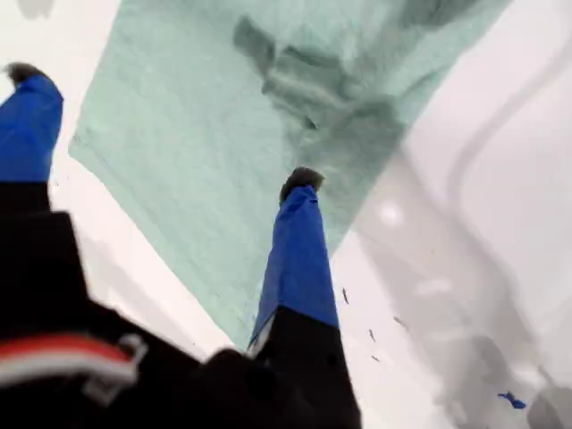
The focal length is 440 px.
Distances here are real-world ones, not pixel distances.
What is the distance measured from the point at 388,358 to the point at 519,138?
15.7 cm

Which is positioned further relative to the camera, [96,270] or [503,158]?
[96,270]

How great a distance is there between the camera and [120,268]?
40.8 cm

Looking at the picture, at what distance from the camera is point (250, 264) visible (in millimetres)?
327

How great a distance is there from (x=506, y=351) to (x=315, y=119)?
0.167 m

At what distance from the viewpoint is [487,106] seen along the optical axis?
204 millimetres

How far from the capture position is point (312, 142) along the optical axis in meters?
0.252

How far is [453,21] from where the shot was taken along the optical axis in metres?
0.196

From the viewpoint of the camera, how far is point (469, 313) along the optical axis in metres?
0.245

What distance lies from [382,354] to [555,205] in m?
0.138

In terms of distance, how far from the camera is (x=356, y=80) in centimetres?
22.5

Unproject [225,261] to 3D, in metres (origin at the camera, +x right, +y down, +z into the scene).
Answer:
(-0.045, 0.036, 0.339)

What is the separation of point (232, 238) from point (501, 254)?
0.180 meters

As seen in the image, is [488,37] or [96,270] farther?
[96,270]

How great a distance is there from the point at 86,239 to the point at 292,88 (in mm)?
274

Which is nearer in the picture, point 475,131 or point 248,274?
point 475,131

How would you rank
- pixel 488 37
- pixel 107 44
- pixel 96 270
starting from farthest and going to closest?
pixel 96 270
pixel 107 44
pixel 488 37

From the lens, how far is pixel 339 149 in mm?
245

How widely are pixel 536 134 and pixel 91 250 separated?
1.229 feet

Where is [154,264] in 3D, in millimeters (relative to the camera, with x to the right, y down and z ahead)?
(-113, 43, 385)

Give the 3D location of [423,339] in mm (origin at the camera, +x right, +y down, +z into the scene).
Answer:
(84, 75, 265)

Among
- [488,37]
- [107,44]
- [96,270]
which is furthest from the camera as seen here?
[96,270]

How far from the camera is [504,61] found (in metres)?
0.195
